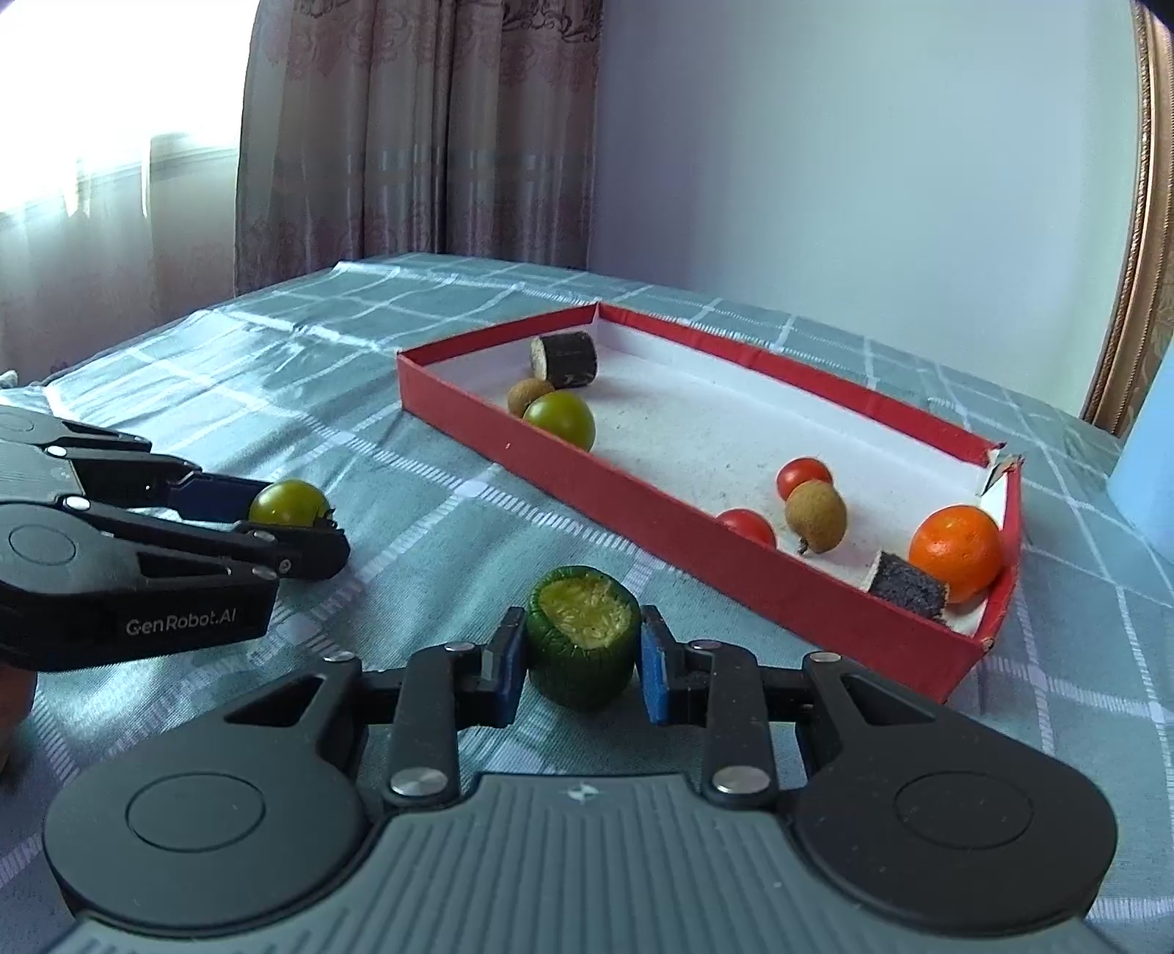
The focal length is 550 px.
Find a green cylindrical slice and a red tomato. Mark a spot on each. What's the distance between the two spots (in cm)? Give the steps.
Green cylindrical slice: at (580, 614), depth ~ 13.1 cm
Red tomato: at (805, 468), depth ~ 24.3 cm
Offset in the image plane ~ 11.2 cm
Depth offset = 24.3 - 13.1 = 11.2 cm
Total distance = sqrt(offset in the image plane**2 + depth offset**2) = sqrt(11.2**2 + 11.2**2) = 15.8 cm
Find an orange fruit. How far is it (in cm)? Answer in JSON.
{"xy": [955, 544], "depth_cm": 18.2}
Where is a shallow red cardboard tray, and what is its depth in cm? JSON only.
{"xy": [833, 614], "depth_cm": 16.8}
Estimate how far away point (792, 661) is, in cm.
17.6
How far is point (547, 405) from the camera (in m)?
0.26
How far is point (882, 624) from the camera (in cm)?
15.6
